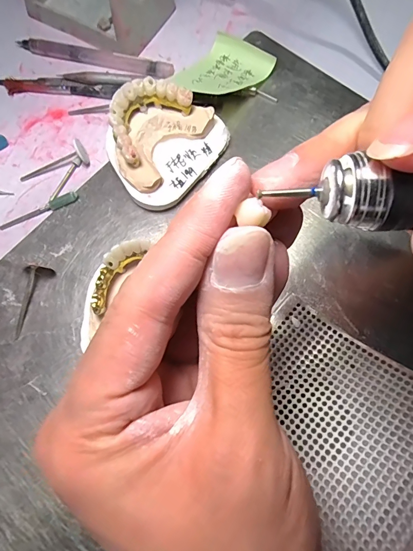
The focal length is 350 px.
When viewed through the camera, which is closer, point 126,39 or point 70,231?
point 70,231

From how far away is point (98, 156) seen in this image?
0.799ft

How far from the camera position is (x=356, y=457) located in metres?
0.159

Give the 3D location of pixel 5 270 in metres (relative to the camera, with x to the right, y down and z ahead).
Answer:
(-0.126, -0.003, 0.221)

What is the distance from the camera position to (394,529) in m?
0.135

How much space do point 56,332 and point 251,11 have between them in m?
0.284

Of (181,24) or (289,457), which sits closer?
(289,457)

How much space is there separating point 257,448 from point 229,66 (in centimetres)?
26.5

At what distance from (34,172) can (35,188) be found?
0.012m

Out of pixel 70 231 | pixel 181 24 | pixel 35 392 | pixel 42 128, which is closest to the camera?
pixel 35 392

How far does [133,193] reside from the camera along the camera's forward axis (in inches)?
8.62

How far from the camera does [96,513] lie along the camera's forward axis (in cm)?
8.6

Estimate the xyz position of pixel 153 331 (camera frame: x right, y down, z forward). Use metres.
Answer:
(-0.013, 0.014, 0.087)

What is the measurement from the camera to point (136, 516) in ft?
0.278

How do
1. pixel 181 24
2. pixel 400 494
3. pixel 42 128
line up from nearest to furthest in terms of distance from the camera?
pixel 400 494 < pixel 42 128 < pixel 181 24

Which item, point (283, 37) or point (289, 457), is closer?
point (289, 457)

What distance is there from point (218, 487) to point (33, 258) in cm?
19.0

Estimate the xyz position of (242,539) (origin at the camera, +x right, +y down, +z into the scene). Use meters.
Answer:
(0.008, 0.061, 0.081)

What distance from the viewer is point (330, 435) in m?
0.170

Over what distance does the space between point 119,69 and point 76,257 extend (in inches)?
5.88

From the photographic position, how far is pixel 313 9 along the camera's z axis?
0.280 meters

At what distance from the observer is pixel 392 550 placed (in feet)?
0.429

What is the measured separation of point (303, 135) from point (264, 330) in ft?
0.638
